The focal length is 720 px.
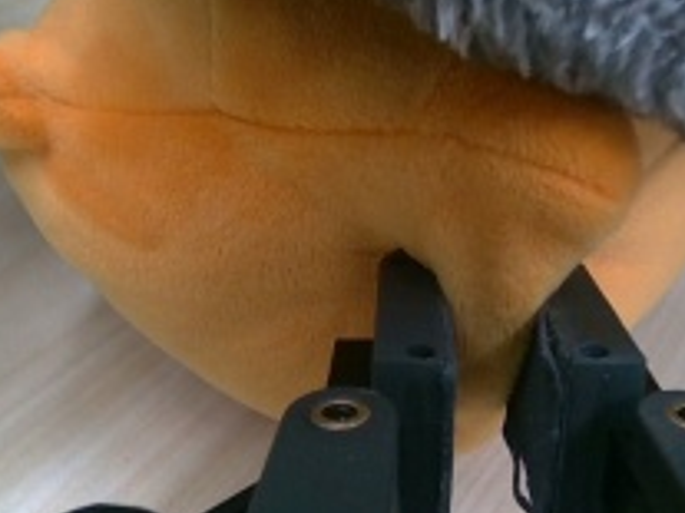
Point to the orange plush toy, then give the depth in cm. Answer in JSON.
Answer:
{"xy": [342, 203], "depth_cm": 9.7}

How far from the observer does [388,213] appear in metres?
0.094

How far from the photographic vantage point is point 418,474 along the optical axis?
0.079 metres

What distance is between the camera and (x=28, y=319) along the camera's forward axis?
0.168 m

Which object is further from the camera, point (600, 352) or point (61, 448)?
point (61, 448)

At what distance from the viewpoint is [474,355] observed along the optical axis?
9.4 cm

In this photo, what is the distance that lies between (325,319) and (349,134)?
0.101 feet

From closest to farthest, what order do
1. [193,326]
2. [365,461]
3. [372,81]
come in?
[365,461] → [372,81] → [193,326]

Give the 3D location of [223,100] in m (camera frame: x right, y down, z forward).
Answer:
(-0.016, -0.021, 0.098)

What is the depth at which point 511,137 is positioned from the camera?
8.1 cm

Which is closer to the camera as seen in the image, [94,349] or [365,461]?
[365,461]

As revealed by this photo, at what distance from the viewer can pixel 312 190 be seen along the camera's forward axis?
97mm

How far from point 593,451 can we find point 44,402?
4.81 inches

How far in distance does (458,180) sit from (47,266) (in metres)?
0.124

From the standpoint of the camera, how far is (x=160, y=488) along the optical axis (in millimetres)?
151

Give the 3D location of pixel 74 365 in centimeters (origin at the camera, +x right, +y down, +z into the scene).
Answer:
(-5.8, 2.4, 16.3)

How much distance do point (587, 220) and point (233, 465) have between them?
0.336 ft

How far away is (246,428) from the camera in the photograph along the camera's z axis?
0.161 meters
